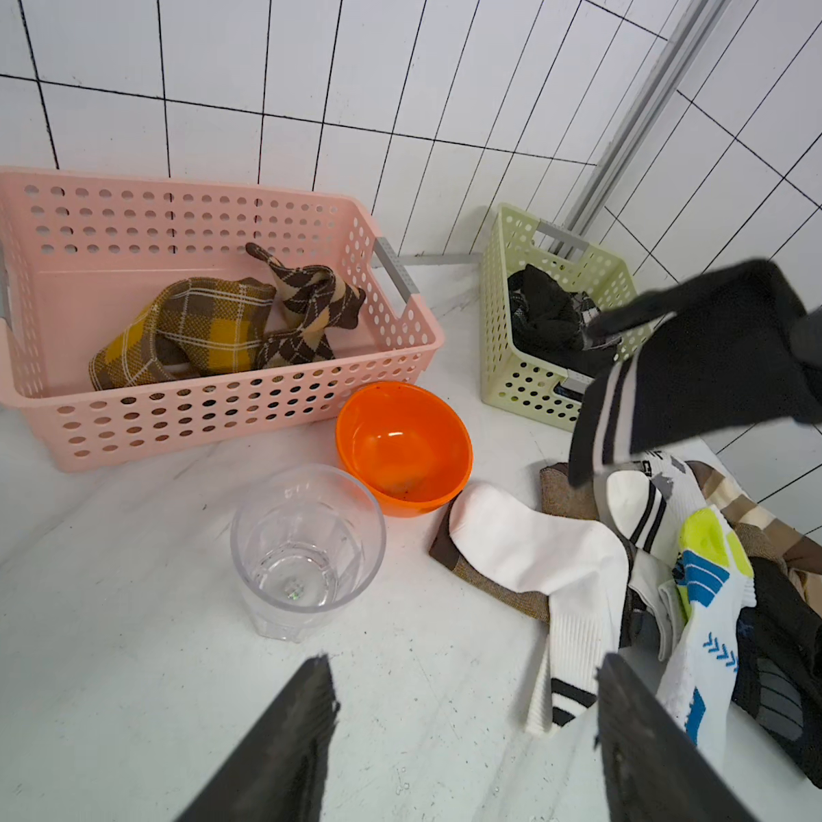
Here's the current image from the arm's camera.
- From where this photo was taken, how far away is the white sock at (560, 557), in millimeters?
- Depth: 374 millimeters.
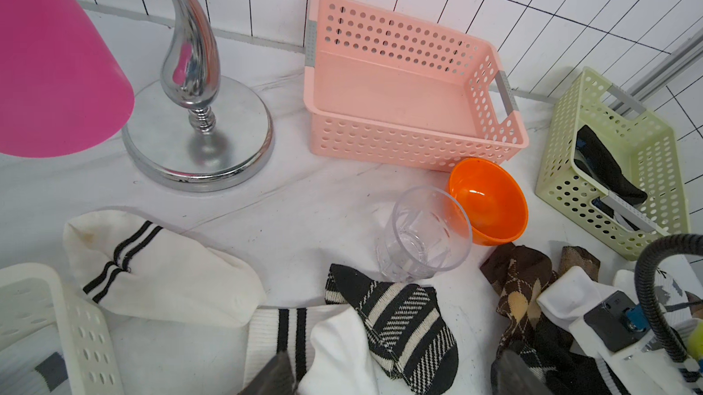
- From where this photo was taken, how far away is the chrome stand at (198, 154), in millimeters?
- Depth: 310 millimeters.
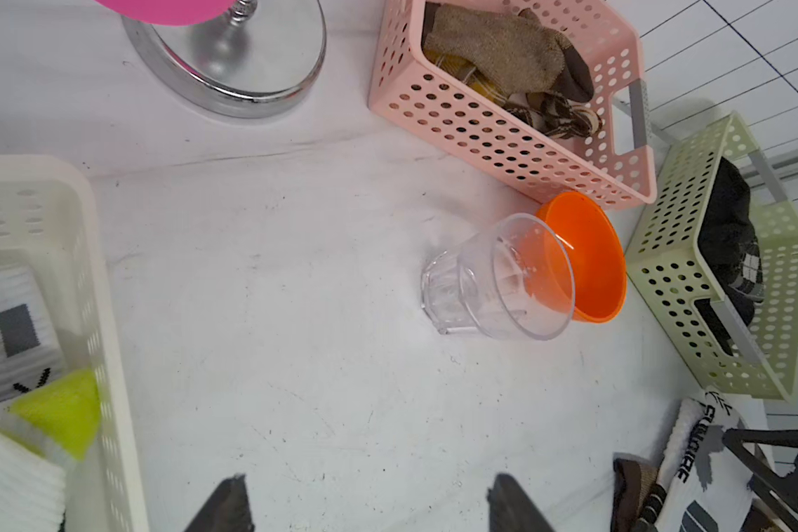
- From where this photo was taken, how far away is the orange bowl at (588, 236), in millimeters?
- Depth: 452 millimeters.
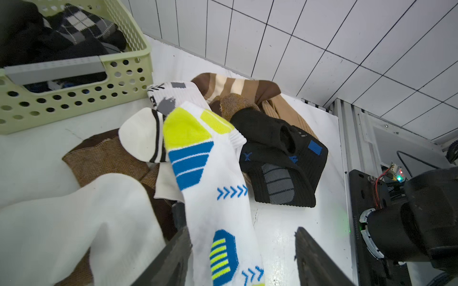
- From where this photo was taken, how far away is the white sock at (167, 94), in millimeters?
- Depth: 234 millimeters.
